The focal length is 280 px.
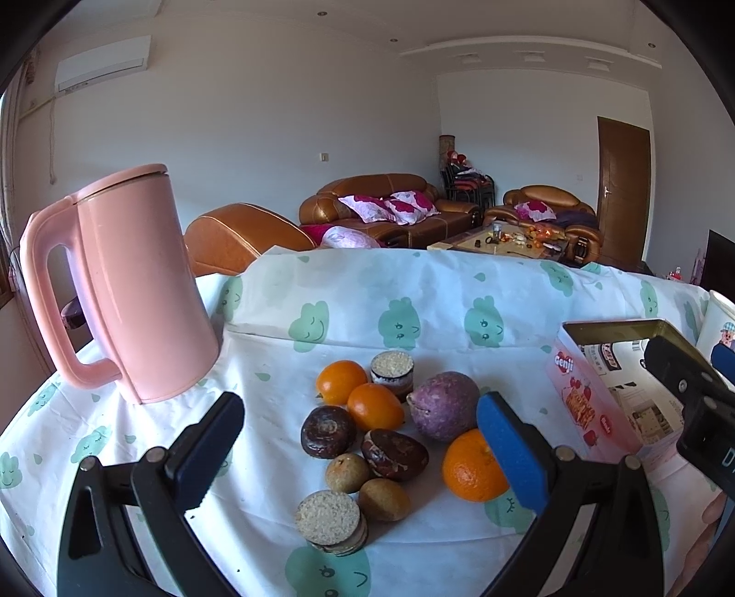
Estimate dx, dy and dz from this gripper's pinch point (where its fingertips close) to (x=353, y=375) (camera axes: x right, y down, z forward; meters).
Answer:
(-0.005, 0.011, 0.077)

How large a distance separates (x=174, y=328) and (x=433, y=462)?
0.25m

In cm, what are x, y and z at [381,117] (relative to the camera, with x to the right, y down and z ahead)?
(27.4, -244.8, 286.9)

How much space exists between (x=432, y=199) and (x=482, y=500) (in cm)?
372.1

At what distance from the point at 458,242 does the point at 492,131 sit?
3.14 metres

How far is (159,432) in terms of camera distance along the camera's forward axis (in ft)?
0.59

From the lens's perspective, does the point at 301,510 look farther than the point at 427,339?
No

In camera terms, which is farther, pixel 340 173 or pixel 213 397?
pixel 340 173

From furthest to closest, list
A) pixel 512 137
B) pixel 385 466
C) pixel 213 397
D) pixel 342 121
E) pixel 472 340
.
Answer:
pixel 512 137 → pixel 342 121 → pixel 472 340 → pixel 213 397 → pixel 385 466

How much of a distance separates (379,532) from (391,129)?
3869 mm

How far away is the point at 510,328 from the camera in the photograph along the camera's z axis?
27.3 centimetres

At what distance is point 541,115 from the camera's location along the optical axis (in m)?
2.66

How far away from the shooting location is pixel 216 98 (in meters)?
1.54

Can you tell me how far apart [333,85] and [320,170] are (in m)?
1.05

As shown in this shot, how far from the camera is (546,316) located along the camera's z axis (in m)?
0.27

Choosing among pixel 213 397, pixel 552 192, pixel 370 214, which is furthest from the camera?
pixel 552 192

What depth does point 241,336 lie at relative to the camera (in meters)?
0.29

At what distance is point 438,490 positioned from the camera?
0.14 meters

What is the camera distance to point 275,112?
6.470 feet

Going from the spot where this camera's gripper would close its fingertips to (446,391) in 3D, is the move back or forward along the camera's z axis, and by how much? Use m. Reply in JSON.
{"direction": "forward", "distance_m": 0.032}

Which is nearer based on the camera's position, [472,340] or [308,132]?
[472,340]

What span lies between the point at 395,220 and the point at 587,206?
108.17 inches

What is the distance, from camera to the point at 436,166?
391.6 cm

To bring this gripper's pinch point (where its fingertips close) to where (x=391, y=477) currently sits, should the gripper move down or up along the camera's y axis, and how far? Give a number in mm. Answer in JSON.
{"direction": "down", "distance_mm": 58}

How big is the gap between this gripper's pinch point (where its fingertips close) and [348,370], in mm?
80

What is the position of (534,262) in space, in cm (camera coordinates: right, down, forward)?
(22.1, -6.5, 30.1)

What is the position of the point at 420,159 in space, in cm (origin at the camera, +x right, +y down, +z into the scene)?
(89.5, -227.1, 360.6)
